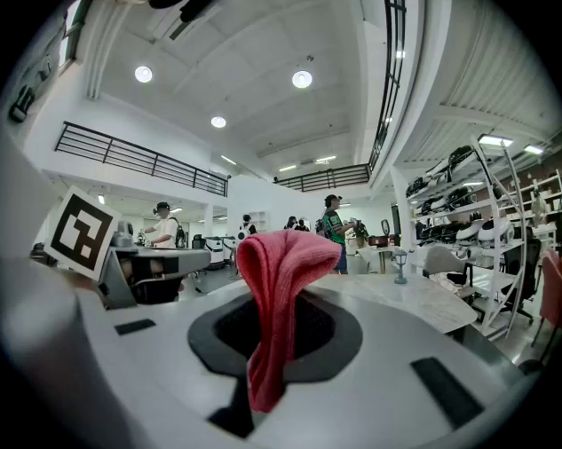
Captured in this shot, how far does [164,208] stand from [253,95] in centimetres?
426.2

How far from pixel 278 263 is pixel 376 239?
251.1 centimetres

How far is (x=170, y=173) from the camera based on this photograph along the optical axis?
11.216ft

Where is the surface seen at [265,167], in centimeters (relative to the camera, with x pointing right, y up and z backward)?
(-86.3, 309.0, -681.0)

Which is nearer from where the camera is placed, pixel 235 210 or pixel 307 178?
pixel 235 210

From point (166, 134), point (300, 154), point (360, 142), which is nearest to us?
point (166, 134)

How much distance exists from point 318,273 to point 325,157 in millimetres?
6975

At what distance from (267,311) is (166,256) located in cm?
12.6

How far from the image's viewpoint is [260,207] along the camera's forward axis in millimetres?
4376

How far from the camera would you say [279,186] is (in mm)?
4233

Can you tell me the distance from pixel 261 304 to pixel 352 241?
18.122 feet

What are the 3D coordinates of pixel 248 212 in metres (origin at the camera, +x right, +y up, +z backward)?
(-1.131, 0.410, -4.502)

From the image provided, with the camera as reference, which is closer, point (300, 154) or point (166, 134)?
point (166, 134)

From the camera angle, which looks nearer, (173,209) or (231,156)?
(173,209)

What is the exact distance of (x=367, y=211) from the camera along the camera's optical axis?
188.33 inches

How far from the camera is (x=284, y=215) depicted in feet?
13.77

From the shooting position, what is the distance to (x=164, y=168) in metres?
3.20

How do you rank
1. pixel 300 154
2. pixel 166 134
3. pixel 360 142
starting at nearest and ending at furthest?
pixel 166 134
pixel 360 142
pixel 300 154

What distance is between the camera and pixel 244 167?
18.950 ft

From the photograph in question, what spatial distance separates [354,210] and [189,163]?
6.54 meters

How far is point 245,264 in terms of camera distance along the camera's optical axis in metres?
0.09

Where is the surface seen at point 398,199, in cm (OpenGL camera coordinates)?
(252.1, 52.0, -230.4)

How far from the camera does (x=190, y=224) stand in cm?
518.6
